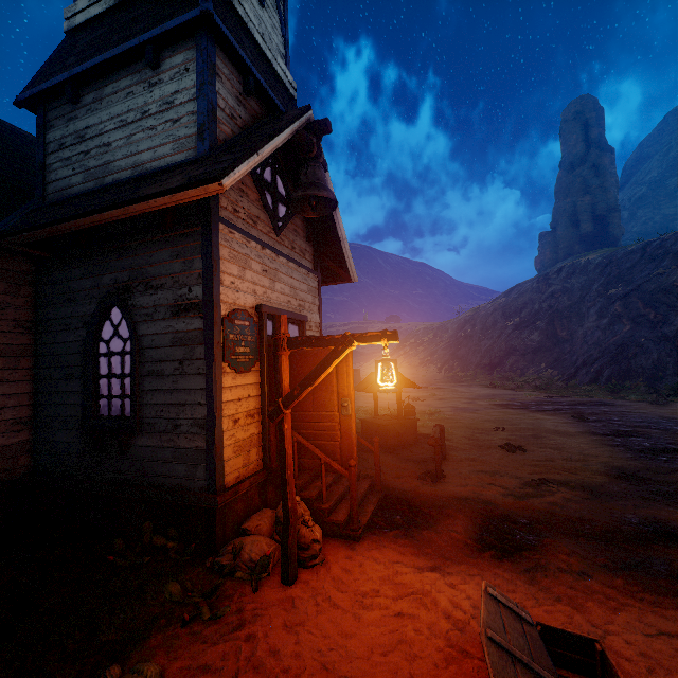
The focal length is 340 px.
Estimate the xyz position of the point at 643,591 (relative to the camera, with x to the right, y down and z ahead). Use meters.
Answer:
(3.44, 2.85, 3.83)

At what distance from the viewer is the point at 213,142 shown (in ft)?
16.9

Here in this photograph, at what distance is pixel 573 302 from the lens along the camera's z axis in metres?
36.2

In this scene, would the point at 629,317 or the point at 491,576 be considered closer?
the point at 491,576

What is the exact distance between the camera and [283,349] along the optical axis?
14.4 ft

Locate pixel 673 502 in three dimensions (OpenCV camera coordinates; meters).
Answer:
(5.89, 2.88, 5.97)

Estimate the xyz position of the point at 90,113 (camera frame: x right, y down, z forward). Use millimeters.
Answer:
(-4448, -4031, 6070)

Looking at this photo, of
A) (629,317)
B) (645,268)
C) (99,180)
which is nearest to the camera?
(99,180)

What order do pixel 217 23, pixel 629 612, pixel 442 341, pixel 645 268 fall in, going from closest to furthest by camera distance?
pixel 629 612 → pixel 217 23 → pixel 645 268 → pixel 442 341

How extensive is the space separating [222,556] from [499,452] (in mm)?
7812

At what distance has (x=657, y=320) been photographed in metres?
24.1

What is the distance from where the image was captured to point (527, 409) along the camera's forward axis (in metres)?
16.4

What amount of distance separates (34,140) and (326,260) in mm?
10061

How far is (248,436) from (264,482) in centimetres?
112

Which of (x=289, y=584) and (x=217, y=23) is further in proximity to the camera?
(x=217, y=23)

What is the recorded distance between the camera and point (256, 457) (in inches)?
222

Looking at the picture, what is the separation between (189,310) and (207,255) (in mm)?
853

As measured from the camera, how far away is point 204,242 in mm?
4949

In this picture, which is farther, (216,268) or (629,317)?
(629,317)

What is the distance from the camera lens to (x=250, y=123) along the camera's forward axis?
625 centimetres

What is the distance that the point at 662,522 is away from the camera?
5312mm

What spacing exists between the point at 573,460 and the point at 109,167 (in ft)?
38.8

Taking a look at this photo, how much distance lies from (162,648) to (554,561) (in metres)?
4.68
